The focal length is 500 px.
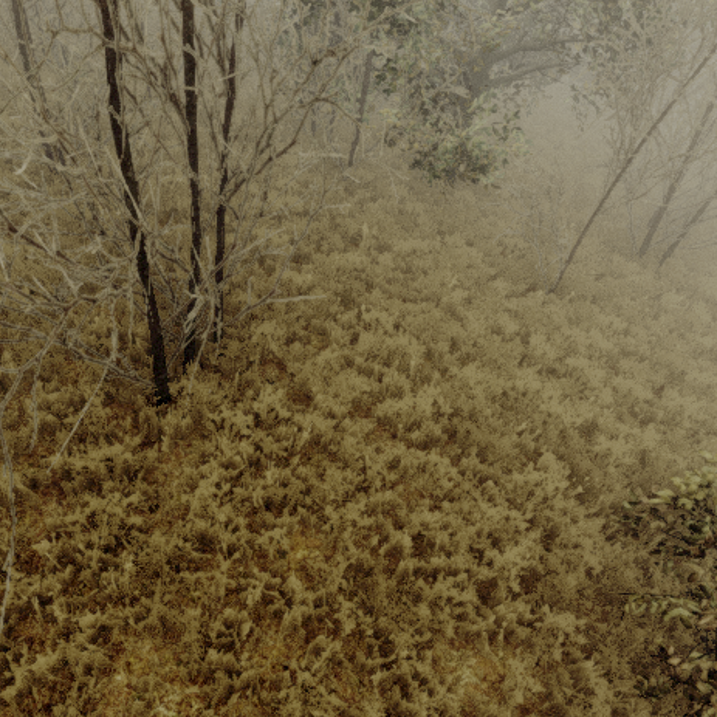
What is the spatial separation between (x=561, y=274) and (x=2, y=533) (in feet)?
32.2

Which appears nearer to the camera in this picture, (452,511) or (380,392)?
(452,511)

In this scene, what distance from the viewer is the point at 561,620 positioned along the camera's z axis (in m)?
4.69

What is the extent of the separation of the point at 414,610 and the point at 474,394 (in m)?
3.48

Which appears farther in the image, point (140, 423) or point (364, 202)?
point (364, 202)

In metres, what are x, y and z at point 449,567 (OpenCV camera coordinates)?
(0.98, 2.23, 5.21)

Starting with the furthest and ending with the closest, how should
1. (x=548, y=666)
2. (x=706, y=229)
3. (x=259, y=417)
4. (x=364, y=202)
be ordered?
(x=706, y=229)
(x=364, y=202)
(x=259, y=417)
(x=548, y=666)

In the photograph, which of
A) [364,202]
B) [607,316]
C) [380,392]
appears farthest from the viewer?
[364,202]

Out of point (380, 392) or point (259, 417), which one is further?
point (380, 392)

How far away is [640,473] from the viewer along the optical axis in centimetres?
707

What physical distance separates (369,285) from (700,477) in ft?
19.5

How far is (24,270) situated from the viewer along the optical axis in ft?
22.9

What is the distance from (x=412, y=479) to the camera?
240 inches

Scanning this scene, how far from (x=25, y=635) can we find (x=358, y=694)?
2.84 metres

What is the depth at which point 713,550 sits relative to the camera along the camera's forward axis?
587cm

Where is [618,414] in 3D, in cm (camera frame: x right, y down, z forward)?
(412, 89, 774)

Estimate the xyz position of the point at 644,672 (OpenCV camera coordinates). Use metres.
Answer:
(2.81, 3.08, 4.72)

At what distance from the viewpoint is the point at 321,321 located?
25.9ft

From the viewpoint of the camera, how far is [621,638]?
15.9 feet

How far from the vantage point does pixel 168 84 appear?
3825mm

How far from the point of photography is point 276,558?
5.10 metres

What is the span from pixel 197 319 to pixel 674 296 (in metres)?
10.3

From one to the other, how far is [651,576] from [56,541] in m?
6.58
